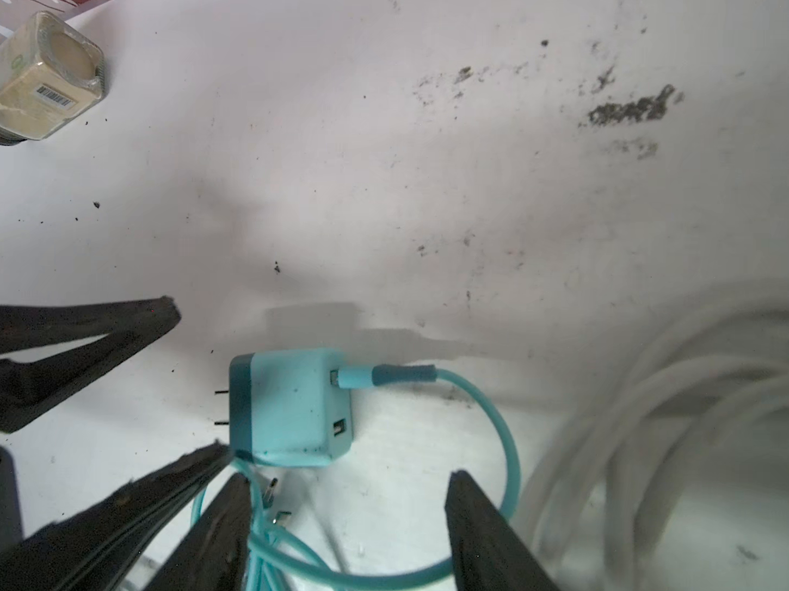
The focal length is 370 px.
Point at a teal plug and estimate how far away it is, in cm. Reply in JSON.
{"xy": [288, 400], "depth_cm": 14.1}
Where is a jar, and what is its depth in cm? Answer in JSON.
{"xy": [38, 81], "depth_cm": 24.3}
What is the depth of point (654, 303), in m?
0.119
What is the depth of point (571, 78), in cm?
13.9
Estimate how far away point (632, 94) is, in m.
0.130
